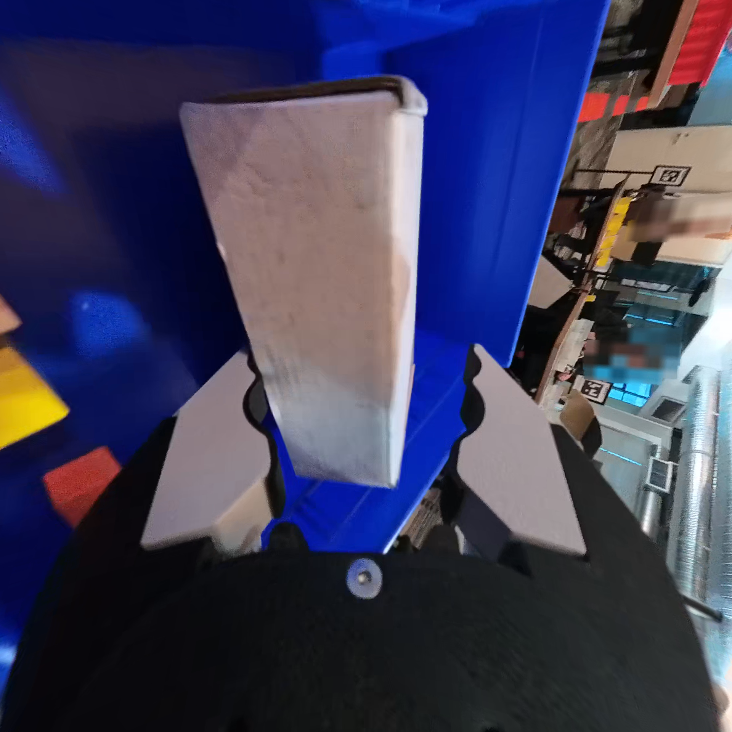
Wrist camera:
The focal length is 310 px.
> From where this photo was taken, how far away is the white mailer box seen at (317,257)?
8.8 cm
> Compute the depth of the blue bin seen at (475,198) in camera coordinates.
20.0 cm
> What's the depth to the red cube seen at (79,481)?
11.5 cm
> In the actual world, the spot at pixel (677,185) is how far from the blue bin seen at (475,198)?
514.2 cm
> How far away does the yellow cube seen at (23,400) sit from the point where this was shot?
8.7 cm
